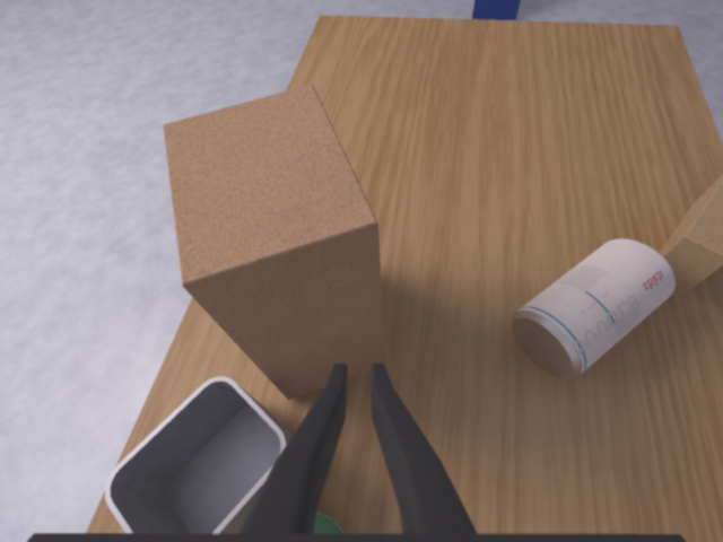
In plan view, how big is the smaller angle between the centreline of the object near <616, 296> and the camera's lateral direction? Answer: 35 degrees
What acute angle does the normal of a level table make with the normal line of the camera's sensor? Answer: 31 degrees
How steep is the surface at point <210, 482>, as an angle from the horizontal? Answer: 0 degrees
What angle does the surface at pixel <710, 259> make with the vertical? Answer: 0 degrees
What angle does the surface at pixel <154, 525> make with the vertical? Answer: 0 degrees
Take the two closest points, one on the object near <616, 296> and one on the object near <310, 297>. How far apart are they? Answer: 11.1 centimetres
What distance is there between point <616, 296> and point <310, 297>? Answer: 24.1 centimetres
